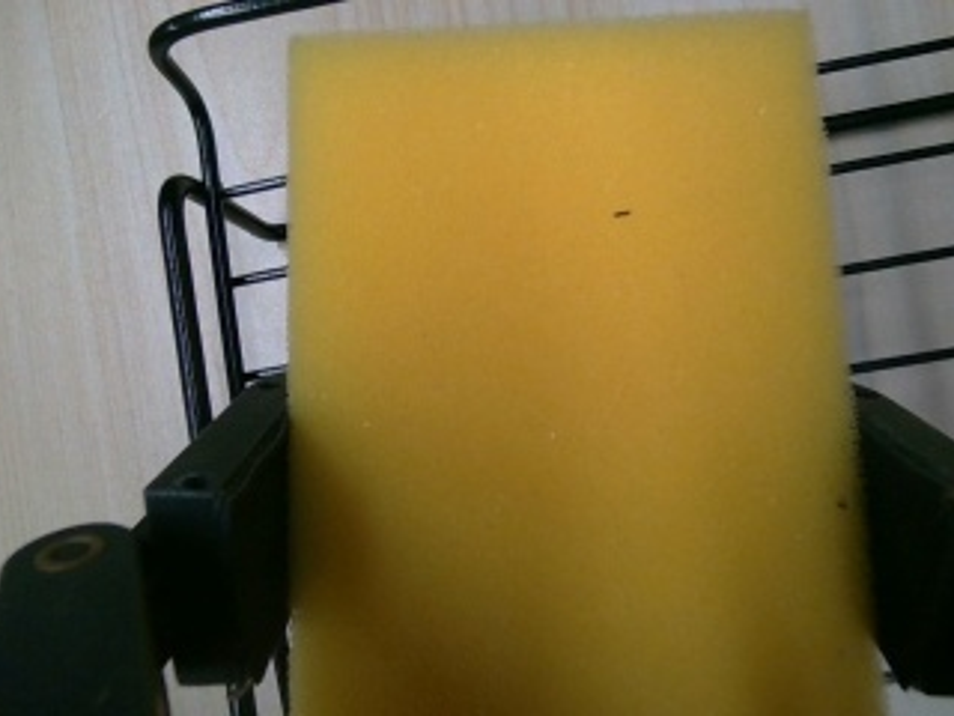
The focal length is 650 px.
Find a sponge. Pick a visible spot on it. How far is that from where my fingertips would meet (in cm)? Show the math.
Where the fingertips would meet: at (542, 395), depth: about 11.2 cm
Sponge: at (561, 389), depth: about 6.8 cm
Forward = object depth - fingertip depth = 6.8 - 11.2 = -4.4 cm
Right of the fingertips: about -0.1 cm
Down from the fingertips: about -0.3 cm
Total distance = sqrt(forward^2 + right^2 + down^2) = sqrt((-4.4)^2 + (-0.1)^2 + (-0.3)^2) = 4.4 cm
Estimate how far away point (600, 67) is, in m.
0.071
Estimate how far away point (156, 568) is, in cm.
6.2
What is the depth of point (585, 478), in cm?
6.7
